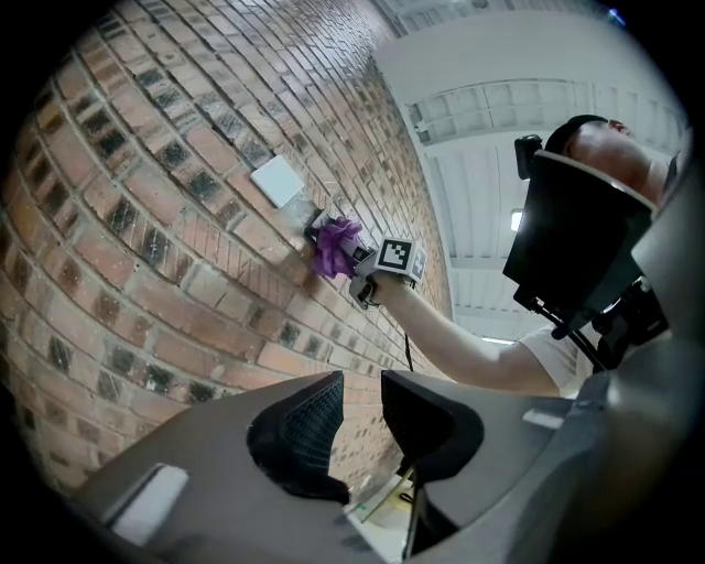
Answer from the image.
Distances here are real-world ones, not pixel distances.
(1) How far would I have to move to get from the spot at (480,332) to the spot at (458,187) in a straight line? A rough figure will do. Tell me briefly.
Solution: approx 3.3 m
(2) How far is the spot at (441,288) away from the spot at (257,343)? A rough figure will do. Tell me briefly.
Solution: Best guess: 1.6 m.
(3) Could you tell me how far apart the spot at (429,210) and the spot at (485,259) really are? A rough figure will do. Answer in a sentence.
Solution: I'd say 1.3 m.
